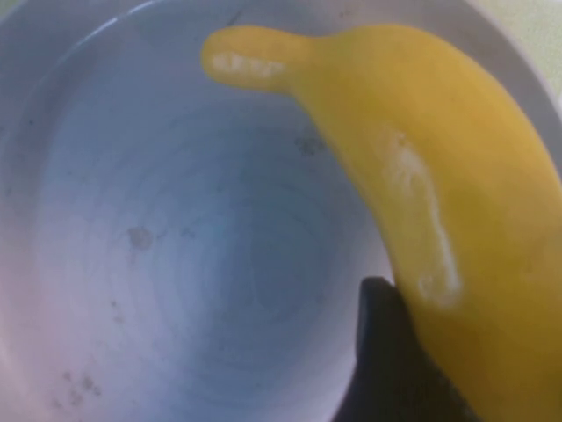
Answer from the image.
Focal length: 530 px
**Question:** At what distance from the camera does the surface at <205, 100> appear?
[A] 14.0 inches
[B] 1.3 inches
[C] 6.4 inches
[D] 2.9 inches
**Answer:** [C]

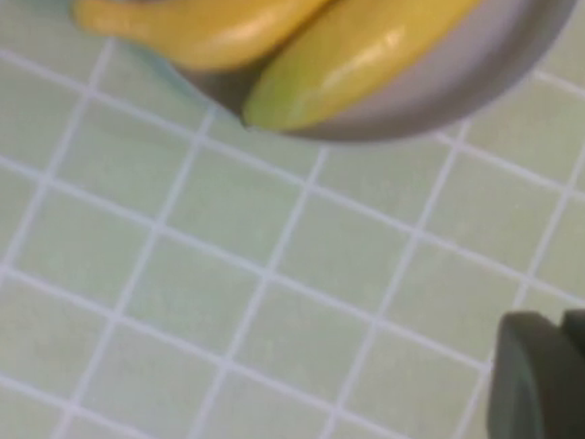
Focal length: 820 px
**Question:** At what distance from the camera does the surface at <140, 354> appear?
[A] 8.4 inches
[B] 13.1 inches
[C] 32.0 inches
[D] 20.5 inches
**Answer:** [B]

